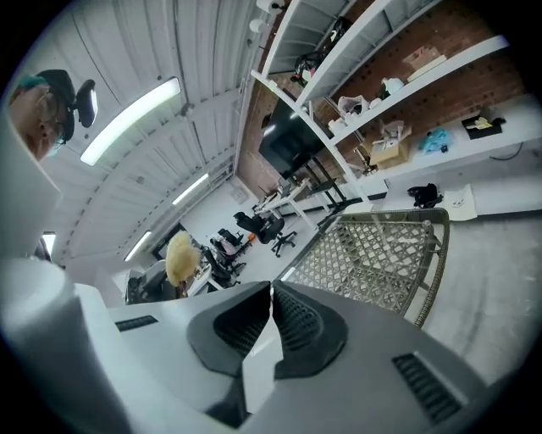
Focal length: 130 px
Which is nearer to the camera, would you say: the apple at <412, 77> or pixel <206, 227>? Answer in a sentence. I can't answer that: there isn't an apple in the photo.
How far is it from the lattice table at <382, 253> over to pixel <326, 247>? Answer in a sentence. The distance from the lattice table at <382, 253> to pixel <326, 247> is 0.27 m.
What's the depth to pixel <293, 193>? Tell me briefly. In camera coordinates, pixel <293, 193> has a depth of 1.99 m.
